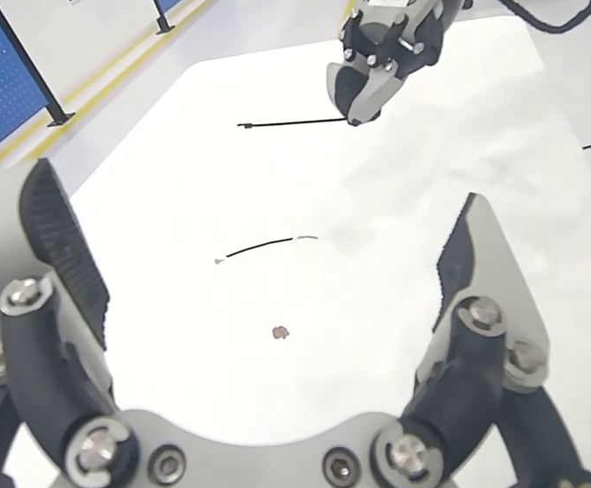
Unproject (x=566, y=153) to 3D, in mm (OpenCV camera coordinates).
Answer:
(248, -83, 395)

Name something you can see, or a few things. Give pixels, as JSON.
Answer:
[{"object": "thin loose strand", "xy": [265, 245]}]

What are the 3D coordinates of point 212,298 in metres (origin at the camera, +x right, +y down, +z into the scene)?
(-0.073, 0.048, 0.372)

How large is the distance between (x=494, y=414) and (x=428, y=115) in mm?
459

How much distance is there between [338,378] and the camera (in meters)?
0.304

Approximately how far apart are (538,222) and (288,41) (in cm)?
236.2

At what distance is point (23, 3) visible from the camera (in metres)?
1.981

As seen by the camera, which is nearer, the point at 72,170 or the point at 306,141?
the point at 306,141

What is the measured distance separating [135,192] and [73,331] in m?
0.466

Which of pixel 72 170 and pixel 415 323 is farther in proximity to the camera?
pixel 72 170

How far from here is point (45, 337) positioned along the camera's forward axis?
0.074 meters

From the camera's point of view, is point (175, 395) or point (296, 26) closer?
point (175, 395)

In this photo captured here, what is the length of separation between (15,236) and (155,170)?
1.594 ft

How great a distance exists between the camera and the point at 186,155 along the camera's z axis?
1.802 feet

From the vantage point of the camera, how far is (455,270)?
111 millimetres

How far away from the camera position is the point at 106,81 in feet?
8.560

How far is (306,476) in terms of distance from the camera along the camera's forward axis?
0.063 meters

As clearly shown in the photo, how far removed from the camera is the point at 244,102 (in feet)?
2.019
